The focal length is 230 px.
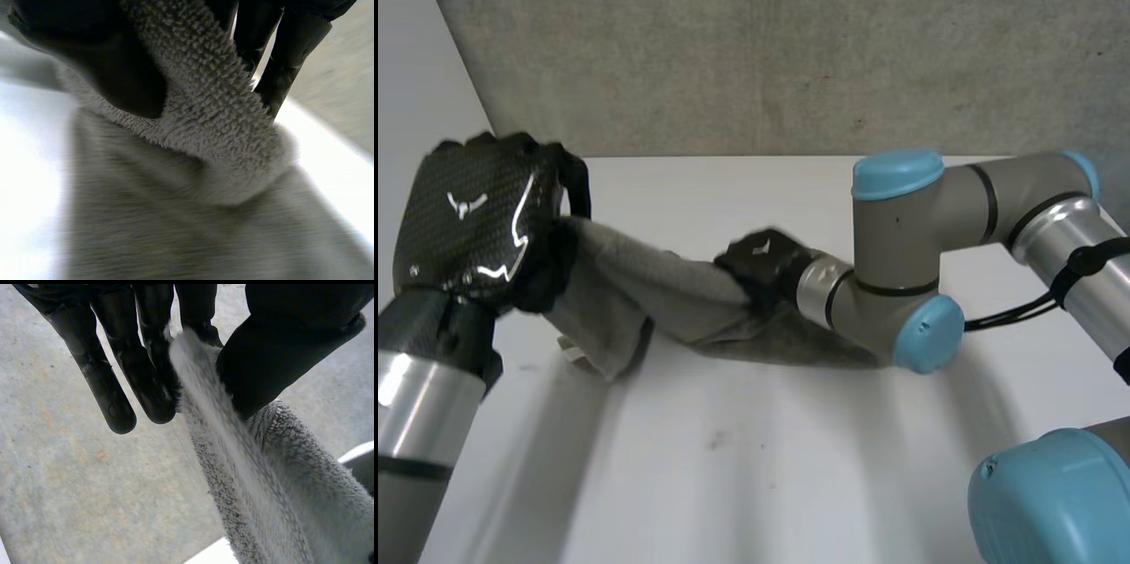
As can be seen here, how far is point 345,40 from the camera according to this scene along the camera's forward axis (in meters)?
0.506

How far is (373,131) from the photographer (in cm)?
46.3

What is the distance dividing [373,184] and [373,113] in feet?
0.516

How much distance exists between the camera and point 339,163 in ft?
1.382

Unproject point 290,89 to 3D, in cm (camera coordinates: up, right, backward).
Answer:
(12.9, 28.1, -60.8)

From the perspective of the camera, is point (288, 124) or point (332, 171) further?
point (288, 124)

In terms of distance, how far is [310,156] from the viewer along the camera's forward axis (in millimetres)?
391

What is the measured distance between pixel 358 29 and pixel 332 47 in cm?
5.4

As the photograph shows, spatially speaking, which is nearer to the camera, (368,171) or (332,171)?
(332,171)

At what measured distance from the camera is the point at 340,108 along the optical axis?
1.676 feet

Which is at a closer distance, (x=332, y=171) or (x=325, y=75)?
(x=332, y=171)

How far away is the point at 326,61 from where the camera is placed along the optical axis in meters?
0.537

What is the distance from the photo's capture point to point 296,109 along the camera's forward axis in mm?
593

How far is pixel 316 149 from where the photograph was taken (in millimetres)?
427

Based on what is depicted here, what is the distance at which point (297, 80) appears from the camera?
0.595m

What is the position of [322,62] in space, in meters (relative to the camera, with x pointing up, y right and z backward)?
(0.181, 0.328, -0.543)

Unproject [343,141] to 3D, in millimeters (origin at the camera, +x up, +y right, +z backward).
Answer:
(-7, 351, -506)

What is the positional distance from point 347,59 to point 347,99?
8.9 cm

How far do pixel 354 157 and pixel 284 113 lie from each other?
6.63 inches

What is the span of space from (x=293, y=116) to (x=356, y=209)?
0.927ft

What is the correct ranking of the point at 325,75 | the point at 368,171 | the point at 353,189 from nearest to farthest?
1. the point at 353,189
2. the point at 368,171
3. the point at 325,75

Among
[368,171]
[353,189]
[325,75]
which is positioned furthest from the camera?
[325,75]

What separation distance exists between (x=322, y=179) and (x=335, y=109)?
260mm
